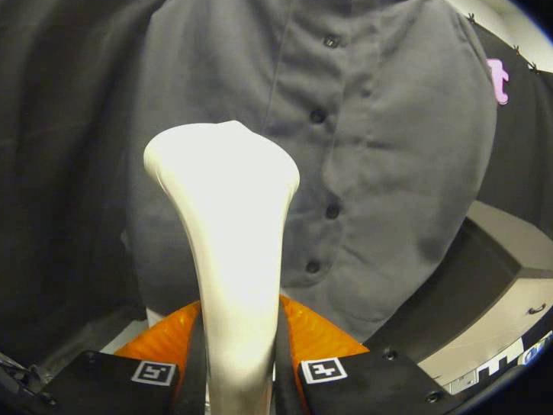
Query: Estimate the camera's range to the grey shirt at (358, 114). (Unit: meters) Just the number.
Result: 0.23
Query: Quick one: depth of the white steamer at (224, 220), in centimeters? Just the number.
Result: 11
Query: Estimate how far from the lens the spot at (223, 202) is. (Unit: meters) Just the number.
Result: 0.12
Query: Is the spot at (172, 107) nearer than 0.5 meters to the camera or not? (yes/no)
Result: Yes.
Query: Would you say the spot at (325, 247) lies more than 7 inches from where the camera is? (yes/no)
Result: Yes.
